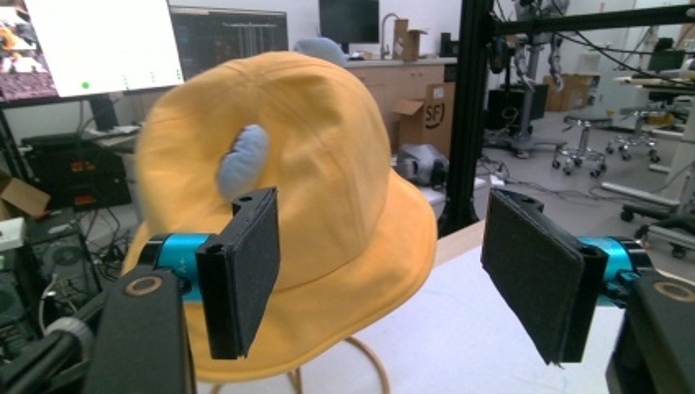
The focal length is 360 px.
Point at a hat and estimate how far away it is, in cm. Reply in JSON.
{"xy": [356, 217], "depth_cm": 18.1}
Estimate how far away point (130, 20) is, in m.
1.335
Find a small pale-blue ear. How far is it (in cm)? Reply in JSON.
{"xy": [241, 164], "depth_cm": 16.9}
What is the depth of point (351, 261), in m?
0.188
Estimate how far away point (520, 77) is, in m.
3.717
